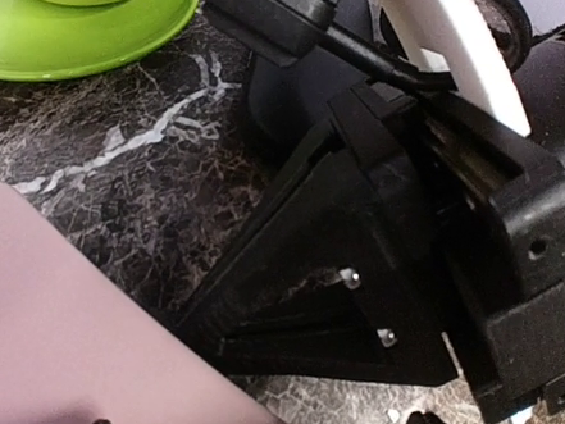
**Question:** I'd like the distance from the camera to pixel <204, 213>. Tell me briefly.
**Answer:** I'd estimate 173 millimeters.

**Question:** Which is the far one, pixel <500, 12> or pixel <441, 331>? Tell me briefly.
**Answer:** Pixel <441, 331> is further away.

**Question:** Is the distance from the camera to pixel <236, 395> greater than the distance to pixel <249, 196>?
**Answer:** No

